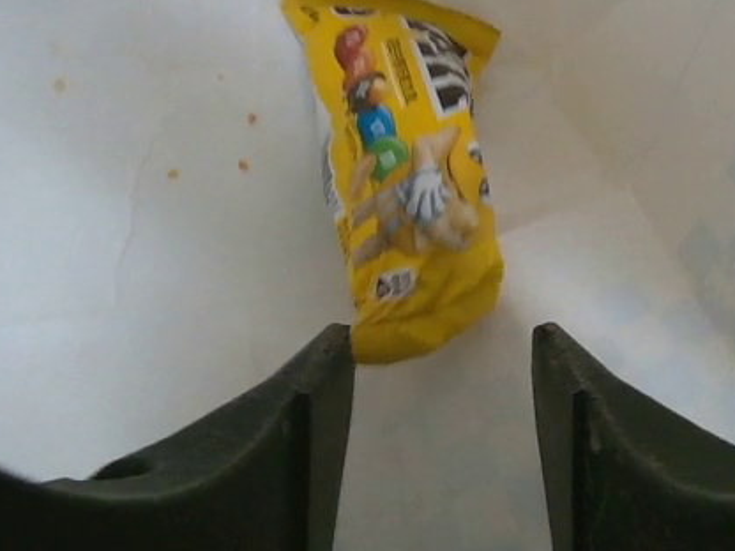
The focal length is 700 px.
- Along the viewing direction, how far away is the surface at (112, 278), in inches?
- 7.0 inches
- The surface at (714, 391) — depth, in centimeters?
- 18.8 centimeters
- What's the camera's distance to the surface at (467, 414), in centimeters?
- 17.5 centimeters
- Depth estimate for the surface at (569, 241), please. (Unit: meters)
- 0.204 meters
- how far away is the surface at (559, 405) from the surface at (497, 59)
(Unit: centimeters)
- 14.7 centimeters
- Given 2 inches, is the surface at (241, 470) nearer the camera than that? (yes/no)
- No
